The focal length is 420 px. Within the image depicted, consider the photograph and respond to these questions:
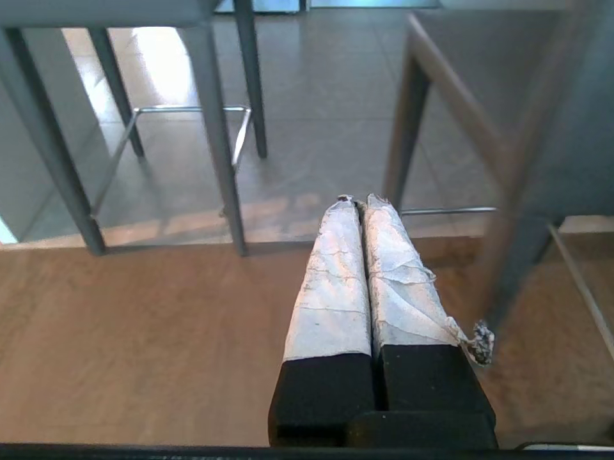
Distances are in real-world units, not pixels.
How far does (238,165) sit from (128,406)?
760 mm

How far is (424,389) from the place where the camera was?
0.229 feet

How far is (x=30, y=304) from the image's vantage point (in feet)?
3.050

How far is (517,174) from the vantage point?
30.0 cm

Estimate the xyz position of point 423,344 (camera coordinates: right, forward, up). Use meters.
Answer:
(0.022, 0.078, -0.022)

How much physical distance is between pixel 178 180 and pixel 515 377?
1.005 metres

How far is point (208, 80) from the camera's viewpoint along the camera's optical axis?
0.720m

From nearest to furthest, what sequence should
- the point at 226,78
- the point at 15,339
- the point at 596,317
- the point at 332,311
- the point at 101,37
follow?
the point at 332,311
the point at 596,317
the point at 15,339
the point at 101,37
the point at 226,78

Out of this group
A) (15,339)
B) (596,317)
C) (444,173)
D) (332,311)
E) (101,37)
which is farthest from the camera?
(444,173)

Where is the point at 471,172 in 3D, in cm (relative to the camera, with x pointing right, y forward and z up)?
(50.6, 125.3, 17.6)

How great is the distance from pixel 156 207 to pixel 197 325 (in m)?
0.415

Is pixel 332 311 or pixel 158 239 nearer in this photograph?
pixel 332 311

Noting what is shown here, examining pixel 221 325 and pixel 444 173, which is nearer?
pixel 221 325

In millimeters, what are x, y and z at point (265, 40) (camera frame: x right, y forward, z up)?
(-199, 2002, 914)

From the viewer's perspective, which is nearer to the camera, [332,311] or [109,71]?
[332,311]

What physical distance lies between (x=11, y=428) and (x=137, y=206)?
592 mm

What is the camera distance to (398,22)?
7.145ft

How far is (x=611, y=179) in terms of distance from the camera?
29.6 centimetres

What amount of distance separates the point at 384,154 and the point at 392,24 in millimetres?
1190

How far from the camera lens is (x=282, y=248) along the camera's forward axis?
3.416 ft

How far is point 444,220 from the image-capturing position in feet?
3.650

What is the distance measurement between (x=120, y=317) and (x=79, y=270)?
191 millimetres

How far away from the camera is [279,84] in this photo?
1.678 metres
